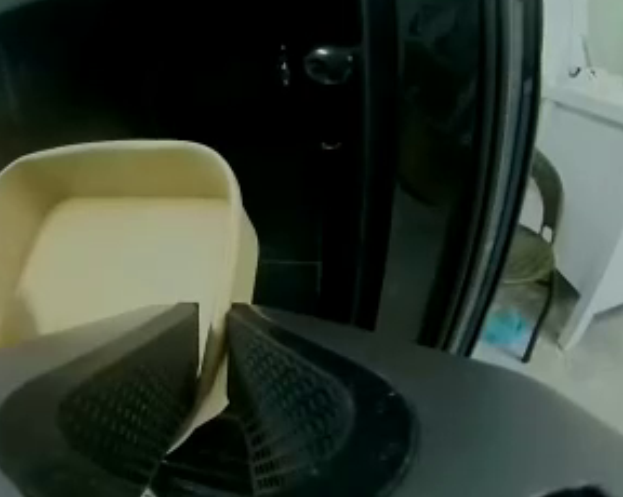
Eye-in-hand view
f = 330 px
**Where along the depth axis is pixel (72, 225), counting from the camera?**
14.3 cm

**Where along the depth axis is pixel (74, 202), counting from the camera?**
14.7 cm

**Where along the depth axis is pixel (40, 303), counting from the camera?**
13.9 cm

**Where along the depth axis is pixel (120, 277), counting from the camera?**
14.3 cm

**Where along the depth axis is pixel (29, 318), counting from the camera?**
13.8 cm

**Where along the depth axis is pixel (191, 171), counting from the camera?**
13.6 cm

